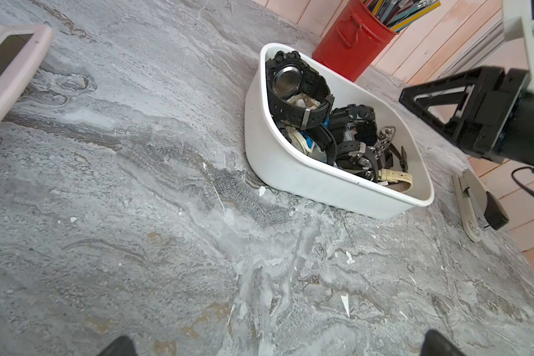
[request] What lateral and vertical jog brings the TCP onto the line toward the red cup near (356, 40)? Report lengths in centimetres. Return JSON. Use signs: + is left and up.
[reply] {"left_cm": -11.8, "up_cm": 7.1}
